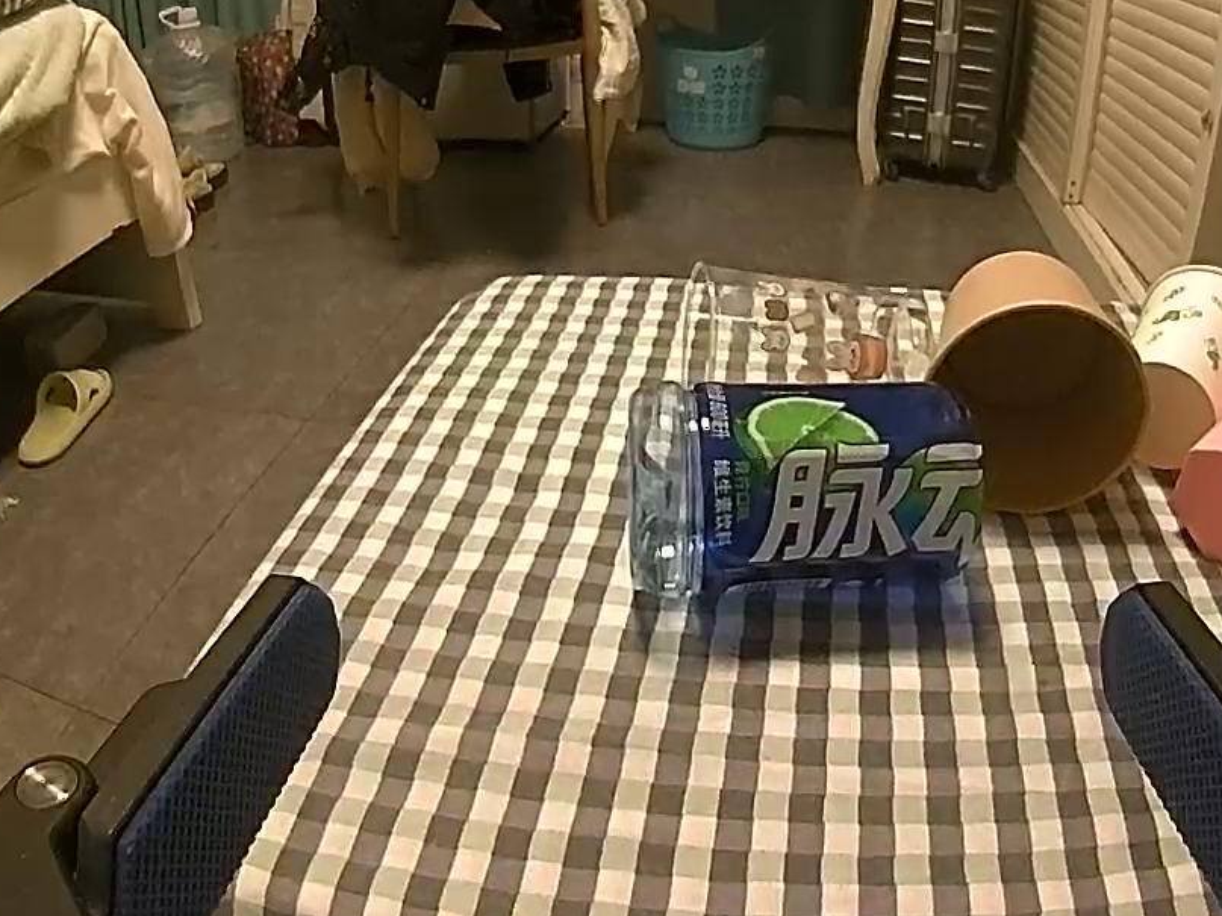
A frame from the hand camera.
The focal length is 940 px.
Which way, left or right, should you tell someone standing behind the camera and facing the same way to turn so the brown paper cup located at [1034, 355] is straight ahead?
Right.
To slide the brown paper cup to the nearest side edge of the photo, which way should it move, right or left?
Right.
